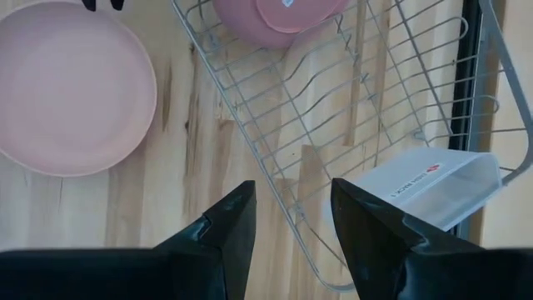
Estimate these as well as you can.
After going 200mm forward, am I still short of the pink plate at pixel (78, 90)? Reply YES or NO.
YES
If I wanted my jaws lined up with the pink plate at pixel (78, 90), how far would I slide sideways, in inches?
left by 9.7
